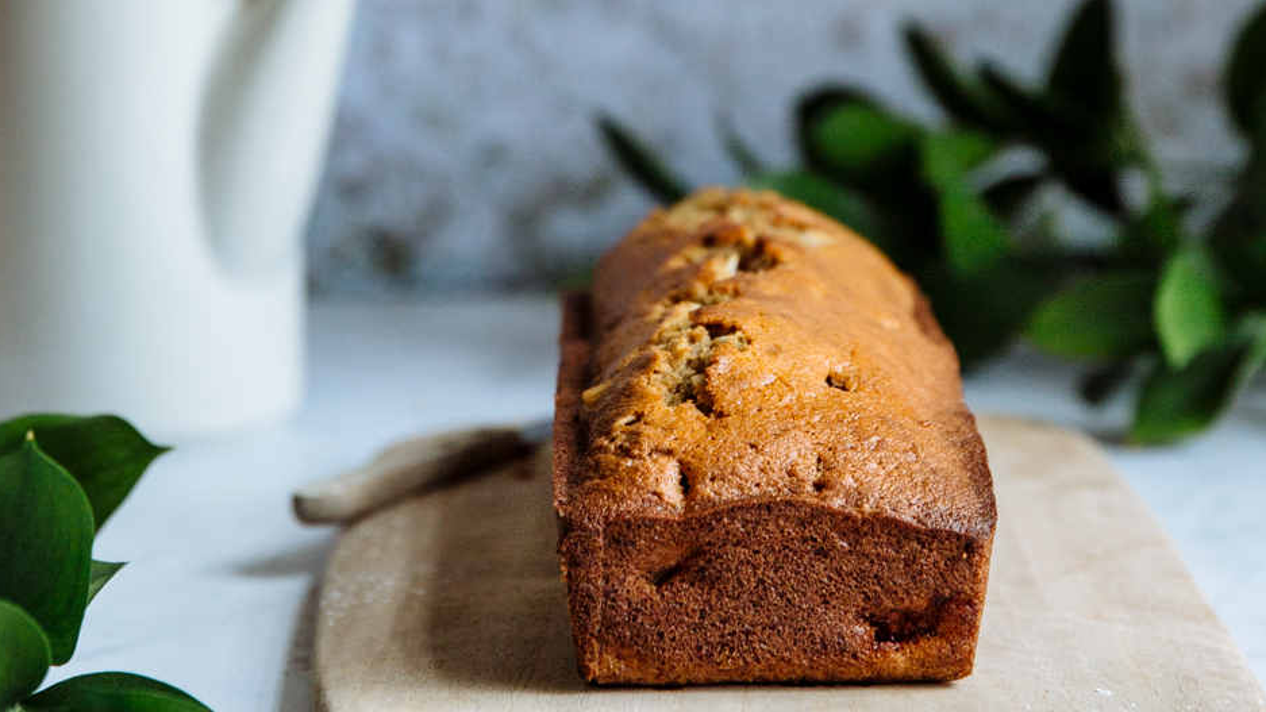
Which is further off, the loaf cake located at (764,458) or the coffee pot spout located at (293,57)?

The coffee pot spout

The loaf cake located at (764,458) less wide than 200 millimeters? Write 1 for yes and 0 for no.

1

